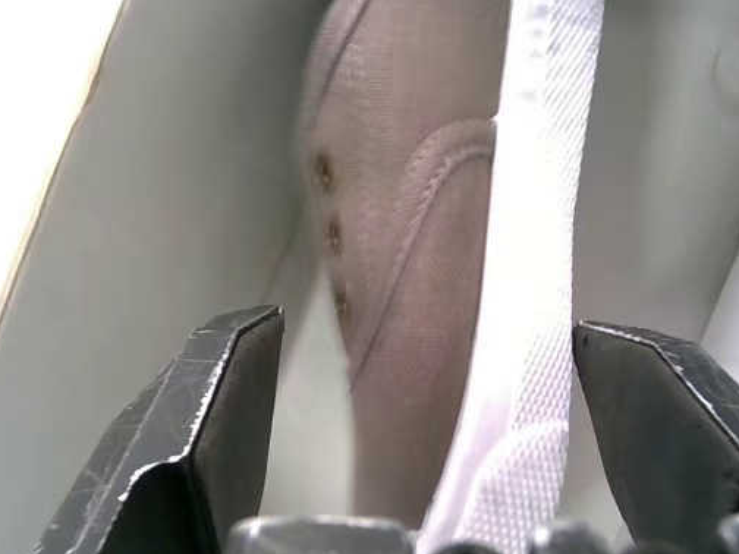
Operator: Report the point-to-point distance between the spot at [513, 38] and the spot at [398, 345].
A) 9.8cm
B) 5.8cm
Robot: B
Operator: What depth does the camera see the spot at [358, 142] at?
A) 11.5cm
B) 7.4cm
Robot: A
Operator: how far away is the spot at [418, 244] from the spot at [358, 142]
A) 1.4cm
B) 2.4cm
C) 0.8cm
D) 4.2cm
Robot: B
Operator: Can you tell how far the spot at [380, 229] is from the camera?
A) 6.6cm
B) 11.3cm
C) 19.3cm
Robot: B
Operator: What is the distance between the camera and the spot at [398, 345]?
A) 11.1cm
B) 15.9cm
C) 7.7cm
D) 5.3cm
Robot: A
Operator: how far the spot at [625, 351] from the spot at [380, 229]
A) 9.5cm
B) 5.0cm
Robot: B
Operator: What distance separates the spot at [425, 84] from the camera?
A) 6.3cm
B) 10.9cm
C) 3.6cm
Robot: B
